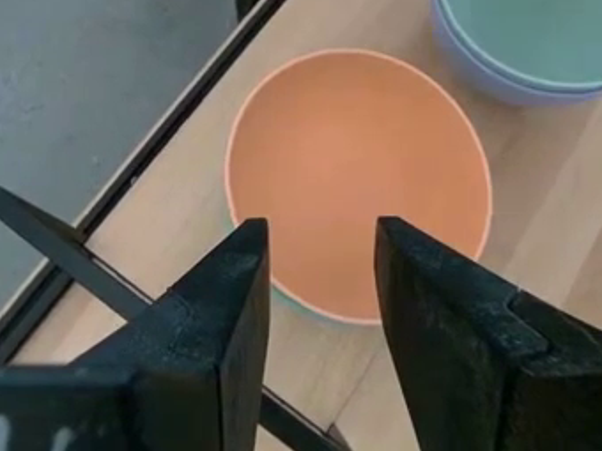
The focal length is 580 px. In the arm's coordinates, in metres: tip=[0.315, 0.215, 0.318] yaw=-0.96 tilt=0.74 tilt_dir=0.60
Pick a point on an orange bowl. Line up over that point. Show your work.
Orange bowl: pixel (353, 152)
Going straight down, the gripper lands at: (292, 339)
Gap right in the picture ≈ 0.037 m
Gap up in the picture ≈ 0.107 m
Picture right, in the arm's axes = (cos(yaw), sin(yaw)) = (cos(-0.96), sin(-0.96)) = (0.574, -0.819)
Picture up, in the arm's axes = (-sin(yaw), cos(yaw)) = (0.819, 0.574)
Move = gap right × picture right + gap up × picture up = 0.037 × (0.574, -0.819) + 0.107 × (0.819, 0.574) = (0.109, 0.031) m
Target = tip + move = (0.315, 0.215) + (0.109, 0.031) = (0.424, 0.246) m
Length of the move = √(0.109² + 0.031²) = 0.113 m
Already lined up (within 0.02 m)? 0.113 ≥ 0.02, so no
